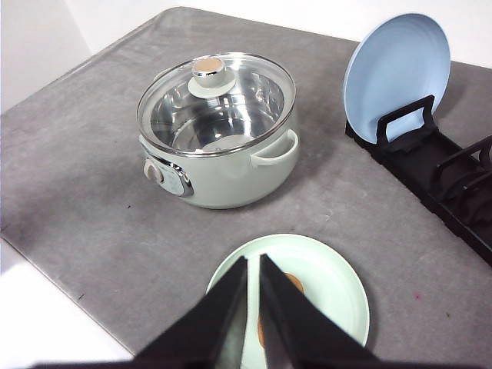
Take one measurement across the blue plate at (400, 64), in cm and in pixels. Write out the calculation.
Physical size ≈ 19.3 cm
Edge pixels: (344, 102), (448, 45)
Size in the image = √((448 − 344)² + (102 − 45)²) = 119 px
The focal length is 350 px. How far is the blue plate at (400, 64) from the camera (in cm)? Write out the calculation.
Distance from the camera = focal length × physical size / size in the image = 350 × 19.3 / 119 = 56.8 cm
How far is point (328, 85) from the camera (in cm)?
73.1
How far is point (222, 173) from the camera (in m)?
0.471
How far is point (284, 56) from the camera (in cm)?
82.6
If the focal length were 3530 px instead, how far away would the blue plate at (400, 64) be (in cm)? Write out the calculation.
Distance from the camera = focal length × physical size / size in the image = 3530 × 19.3 / 119 = 572.5 cm
